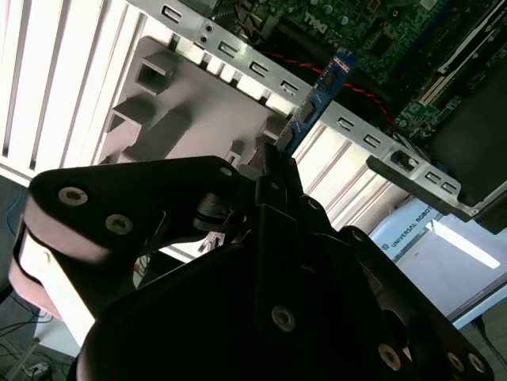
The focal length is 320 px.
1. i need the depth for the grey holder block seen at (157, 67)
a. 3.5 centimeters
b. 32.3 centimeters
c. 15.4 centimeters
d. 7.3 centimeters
b
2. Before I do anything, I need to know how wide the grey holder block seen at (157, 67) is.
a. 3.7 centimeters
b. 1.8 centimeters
a
